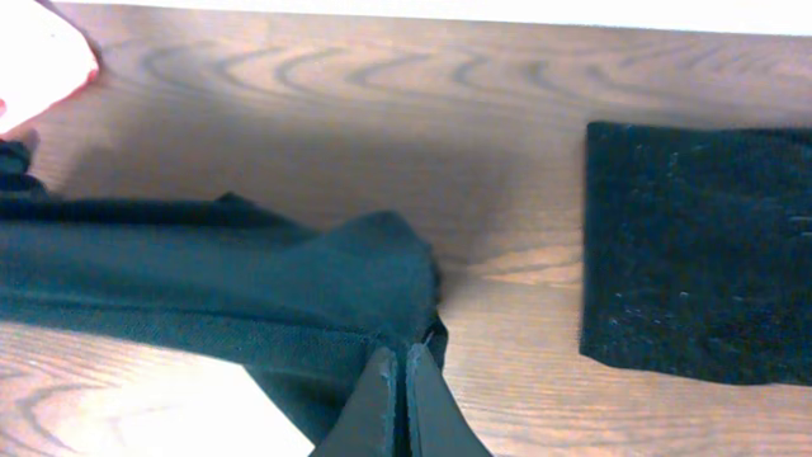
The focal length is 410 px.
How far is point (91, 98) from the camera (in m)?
0.581
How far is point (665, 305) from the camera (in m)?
0.392
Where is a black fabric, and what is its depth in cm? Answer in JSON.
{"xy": [698, 221], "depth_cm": 40.1}
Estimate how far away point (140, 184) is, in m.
0.541
